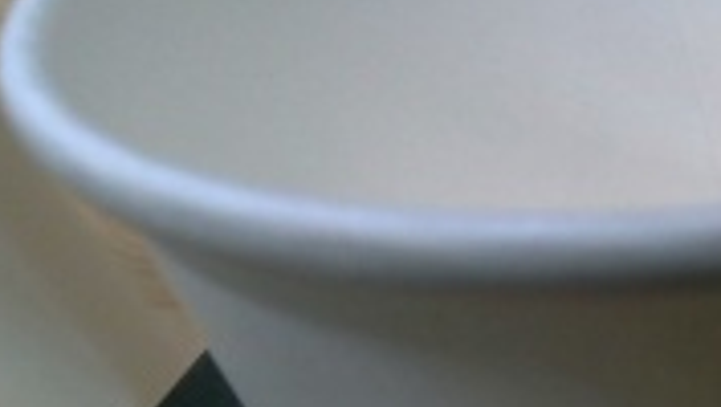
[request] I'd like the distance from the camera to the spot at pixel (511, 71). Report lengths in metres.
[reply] I'd estimate 0.088 m.
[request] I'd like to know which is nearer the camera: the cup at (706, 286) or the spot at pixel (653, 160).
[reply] Looks like the cup at (706, 286).
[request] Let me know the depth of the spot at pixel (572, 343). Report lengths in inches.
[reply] Maybe 1.4 in.
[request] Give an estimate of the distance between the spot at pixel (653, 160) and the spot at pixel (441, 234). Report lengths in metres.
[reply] The distance is about 0.059 m.
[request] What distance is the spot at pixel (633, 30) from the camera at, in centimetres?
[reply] 8.6 cm.
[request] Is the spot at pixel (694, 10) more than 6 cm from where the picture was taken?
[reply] Yes.
